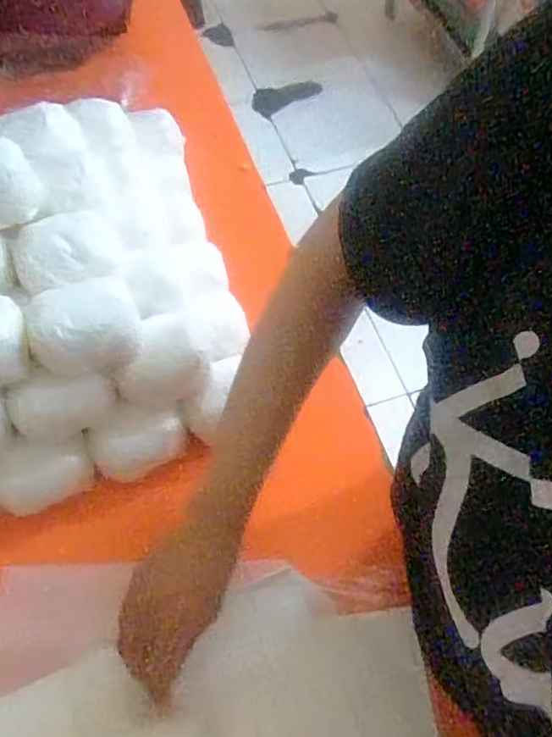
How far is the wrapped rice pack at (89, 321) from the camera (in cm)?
48.2
